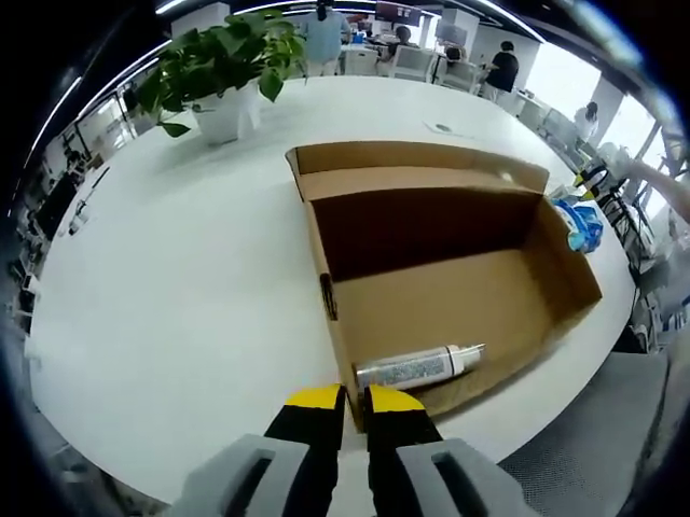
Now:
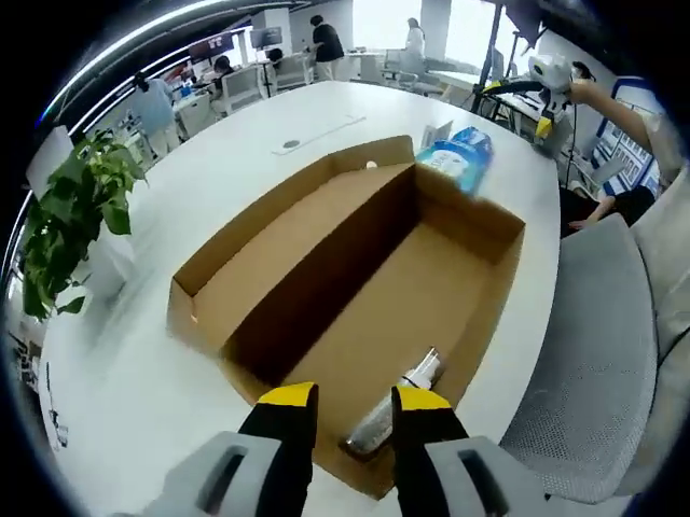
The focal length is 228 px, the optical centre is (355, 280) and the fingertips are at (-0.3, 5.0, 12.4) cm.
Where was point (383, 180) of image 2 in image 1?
[513, 187]
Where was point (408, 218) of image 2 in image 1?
[511, 235]
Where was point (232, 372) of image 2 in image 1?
[309, 229]
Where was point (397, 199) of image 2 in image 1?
[515, 211]
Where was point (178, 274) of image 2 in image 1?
[301, 148]
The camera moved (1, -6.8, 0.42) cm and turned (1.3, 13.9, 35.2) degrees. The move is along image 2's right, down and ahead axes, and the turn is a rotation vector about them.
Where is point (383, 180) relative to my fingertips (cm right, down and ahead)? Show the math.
Same point in image 1: (513, 187)
Lens distortion: too large to triangulate
Depth by eye ≈ 23.1 cm
Right of the camera ≈ 3.0 cm
Down from the camera ≈ -11.0 cm
From the fingertips = (right, down, depth) - fingertips = (3.0, -11.0, 23.1) - (-0.3, 5.0, 12.4) = (3.3, -16.0, 10.7) cm
Would closing now pinch that exact spot? no
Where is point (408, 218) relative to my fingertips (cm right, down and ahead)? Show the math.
Same point in image 1: (511, 235)
Lens distortion: too large to triangulate
Depth by eye ≈ 29.8 cm
Right of the camera ≈ 7.2 cm
Down from the camera ≈ -8.6 cm
From the fingertips = (right, down, depth) - fingertips = (7.2, -8.6, 29.8) - (-0.3, 5.0, 12.4) = (7.5, -13.6, 17.4) cm
Would closing now pinch that exact spot? no
